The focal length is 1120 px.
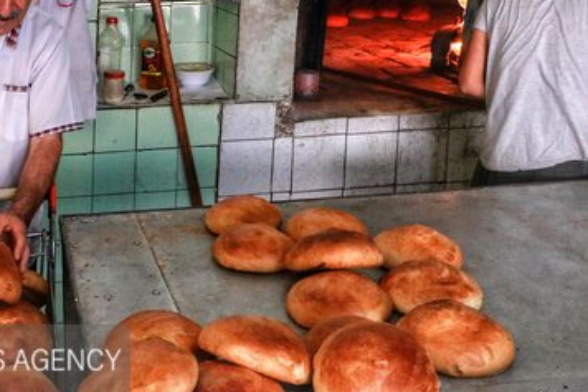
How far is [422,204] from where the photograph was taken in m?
3.21

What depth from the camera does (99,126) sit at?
4.77 meters

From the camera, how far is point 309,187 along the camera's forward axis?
5.18 metres

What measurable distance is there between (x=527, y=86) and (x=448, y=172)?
4.27 feet

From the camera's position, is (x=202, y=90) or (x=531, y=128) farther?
(x=202, y=90)

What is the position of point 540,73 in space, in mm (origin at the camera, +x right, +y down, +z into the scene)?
(908, -450, 4139)

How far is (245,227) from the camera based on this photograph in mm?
2747

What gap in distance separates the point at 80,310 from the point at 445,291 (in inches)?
31.5

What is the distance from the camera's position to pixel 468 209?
10.5 ft

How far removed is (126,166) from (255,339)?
2851 mm

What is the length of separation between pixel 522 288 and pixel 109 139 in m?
2.56

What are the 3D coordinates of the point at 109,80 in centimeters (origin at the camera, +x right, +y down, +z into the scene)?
(-79, -49, 477)

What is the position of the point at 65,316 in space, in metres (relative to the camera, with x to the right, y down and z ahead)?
(-0.58, 0.30, 2.84)

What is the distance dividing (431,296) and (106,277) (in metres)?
0.76

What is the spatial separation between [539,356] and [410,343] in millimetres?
371

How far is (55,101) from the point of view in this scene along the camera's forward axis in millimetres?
3317

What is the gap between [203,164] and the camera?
500 centimetres

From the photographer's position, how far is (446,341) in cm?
226

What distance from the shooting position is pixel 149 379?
2012mm

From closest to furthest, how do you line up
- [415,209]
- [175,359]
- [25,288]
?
[175,359], [25,288], [415,209]

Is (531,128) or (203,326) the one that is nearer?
(203,326)

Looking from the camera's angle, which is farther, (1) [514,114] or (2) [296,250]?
(1) [514,114]

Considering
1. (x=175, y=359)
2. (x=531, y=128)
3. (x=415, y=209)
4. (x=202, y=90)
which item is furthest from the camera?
(x=202, y=90)
